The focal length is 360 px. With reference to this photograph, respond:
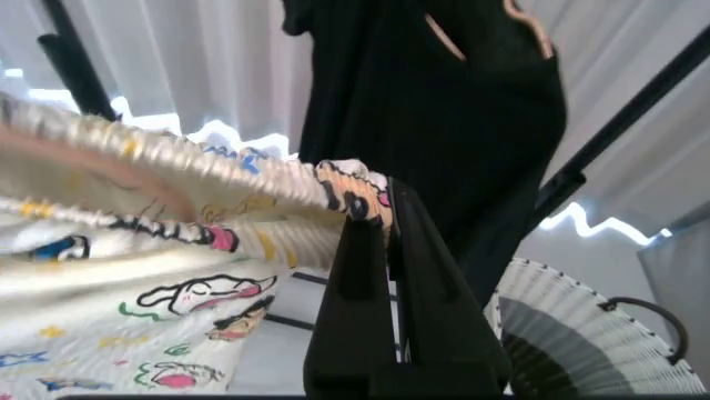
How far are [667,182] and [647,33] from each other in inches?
22.70

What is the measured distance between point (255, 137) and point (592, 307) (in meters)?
1.098

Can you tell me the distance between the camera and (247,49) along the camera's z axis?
0.982 metres

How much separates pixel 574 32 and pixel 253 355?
1.126 metres

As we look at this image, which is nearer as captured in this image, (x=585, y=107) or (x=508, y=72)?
(x=508, y=72)

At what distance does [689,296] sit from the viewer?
1174 mm

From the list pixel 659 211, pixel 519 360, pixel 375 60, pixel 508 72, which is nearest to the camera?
pixel 508 72

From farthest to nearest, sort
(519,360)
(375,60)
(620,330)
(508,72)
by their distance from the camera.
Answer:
(519,360), (620,330), (375,60), (508,72)

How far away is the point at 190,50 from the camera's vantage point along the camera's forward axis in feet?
3.334

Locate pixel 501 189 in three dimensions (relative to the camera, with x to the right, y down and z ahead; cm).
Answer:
(14.6, -0.9, 34.8)

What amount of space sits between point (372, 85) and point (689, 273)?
1418 millimetres

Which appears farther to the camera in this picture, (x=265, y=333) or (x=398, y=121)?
(x=265, y=333)

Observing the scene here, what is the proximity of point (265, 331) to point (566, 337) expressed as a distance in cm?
77.0

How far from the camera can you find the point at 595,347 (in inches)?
30.97

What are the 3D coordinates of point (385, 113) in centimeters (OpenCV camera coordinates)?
(3.8, -9.7, 41.2)

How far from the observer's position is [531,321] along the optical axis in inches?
33.53

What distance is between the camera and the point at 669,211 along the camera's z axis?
1215 millimetres

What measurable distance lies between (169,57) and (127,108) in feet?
1.258

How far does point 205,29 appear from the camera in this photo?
95.9 cm

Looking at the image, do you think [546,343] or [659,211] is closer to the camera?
[546,343]

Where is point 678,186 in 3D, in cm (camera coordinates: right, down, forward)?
(103.2, -3.8, 111.6)

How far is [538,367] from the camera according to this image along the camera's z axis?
92.2cm

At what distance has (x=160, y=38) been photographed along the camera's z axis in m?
0.987
